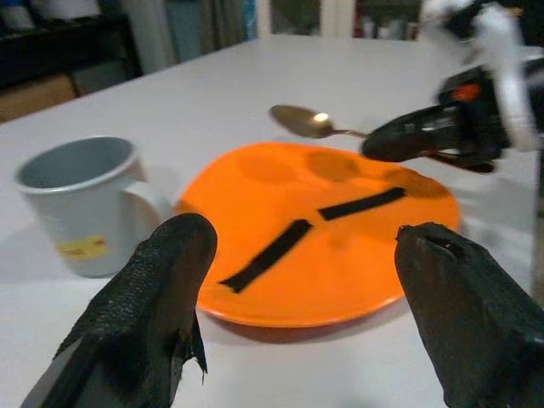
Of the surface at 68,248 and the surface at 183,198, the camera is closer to the surface at 68,248.
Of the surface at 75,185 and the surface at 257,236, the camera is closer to the surface at 75,185.
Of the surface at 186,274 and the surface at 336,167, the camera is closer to the surface at 186,274.
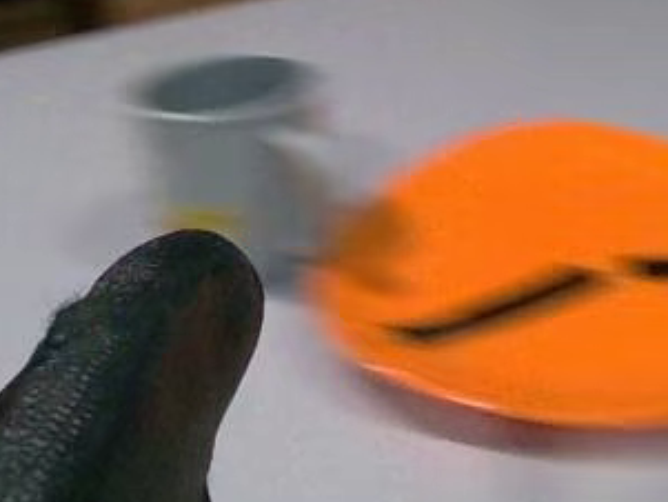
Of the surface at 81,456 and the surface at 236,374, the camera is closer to the surface at 81,456.
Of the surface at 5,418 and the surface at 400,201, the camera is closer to the surface at 5,418.
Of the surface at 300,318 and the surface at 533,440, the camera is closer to the surface at 533,440.
